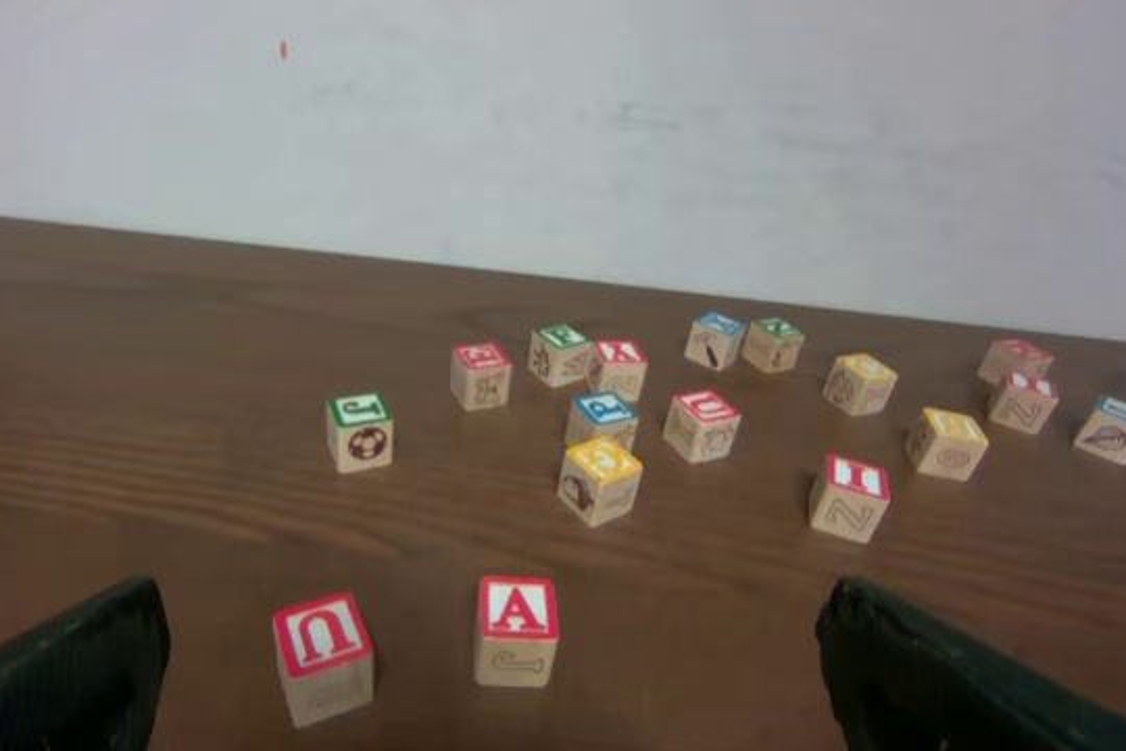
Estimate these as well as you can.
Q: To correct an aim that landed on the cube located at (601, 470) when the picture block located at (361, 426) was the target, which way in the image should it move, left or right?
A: left
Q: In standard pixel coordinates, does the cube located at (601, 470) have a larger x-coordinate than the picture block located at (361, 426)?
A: yes
